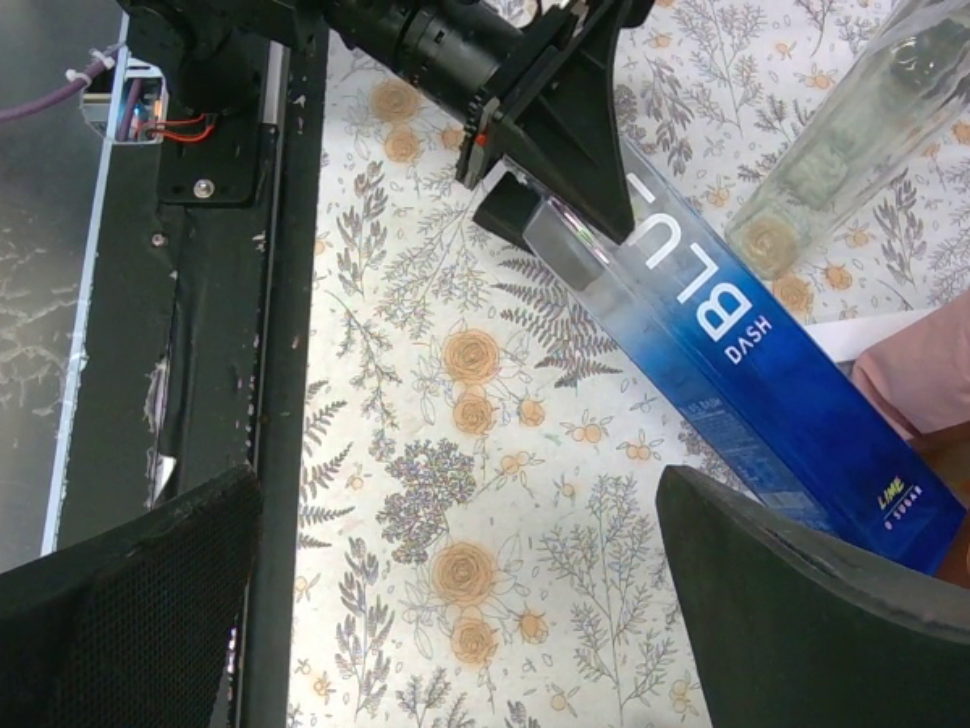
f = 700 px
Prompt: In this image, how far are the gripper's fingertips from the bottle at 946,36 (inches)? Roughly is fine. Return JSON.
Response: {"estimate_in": 15}

